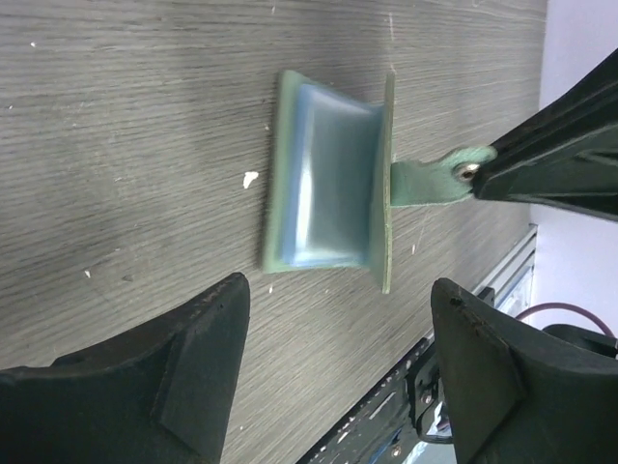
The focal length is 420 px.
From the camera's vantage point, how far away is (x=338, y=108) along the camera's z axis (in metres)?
0.230

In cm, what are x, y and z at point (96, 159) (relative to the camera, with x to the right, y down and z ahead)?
(-7.6, -2.6, 15.7)

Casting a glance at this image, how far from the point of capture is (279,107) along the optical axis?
216 mm

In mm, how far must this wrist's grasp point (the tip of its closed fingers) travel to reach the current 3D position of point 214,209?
78

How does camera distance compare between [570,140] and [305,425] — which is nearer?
[570,140]

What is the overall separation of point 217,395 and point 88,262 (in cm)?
8.0

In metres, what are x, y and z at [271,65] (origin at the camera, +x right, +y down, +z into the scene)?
(-0.018, -0.082, 0.208)

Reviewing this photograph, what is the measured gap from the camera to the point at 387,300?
0.328 m

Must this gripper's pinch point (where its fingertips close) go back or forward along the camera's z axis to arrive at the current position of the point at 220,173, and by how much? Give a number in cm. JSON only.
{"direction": "forward", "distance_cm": 4.8}

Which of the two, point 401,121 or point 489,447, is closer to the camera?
point 489,447

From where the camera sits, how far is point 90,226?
0.524ft

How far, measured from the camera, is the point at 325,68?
235 millimetres

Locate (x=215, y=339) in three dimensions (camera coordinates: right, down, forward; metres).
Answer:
(-0.024, 0.029, 0.113)

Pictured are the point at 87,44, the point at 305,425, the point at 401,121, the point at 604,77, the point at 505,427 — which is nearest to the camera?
the point at 505,427

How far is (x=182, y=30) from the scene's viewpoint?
0.565ft

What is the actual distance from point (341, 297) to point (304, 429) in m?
0.090

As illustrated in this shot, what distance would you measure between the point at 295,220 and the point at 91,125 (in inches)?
3.84

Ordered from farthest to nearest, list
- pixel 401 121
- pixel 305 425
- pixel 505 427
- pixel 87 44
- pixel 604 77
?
pixel 401 121 > pixel 305 425 > pixel 87 44 > pixel 604 77 > pixel 505 427

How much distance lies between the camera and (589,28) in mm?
503

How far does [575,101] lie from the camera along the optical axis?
0.132 metres

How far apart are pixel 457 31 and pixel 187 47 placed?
0.854 ft

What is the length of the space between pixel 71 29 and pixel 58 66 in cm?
1.3

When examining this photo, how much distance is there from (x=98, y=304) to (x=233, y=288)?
0.067 metres

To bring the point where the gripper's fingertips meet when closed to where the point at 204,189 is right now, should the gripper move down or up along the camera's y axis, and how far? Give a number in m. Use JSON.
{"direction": "up", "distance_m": 0.038}

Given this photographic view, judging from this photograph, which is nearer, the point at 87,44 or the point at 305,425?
the point at 87,44

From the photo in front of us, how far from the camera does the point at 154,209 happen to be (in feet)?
0.579

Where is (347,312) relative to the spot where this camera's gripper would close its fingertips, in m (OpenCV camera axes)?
(0.016, 0.037, 0.141)
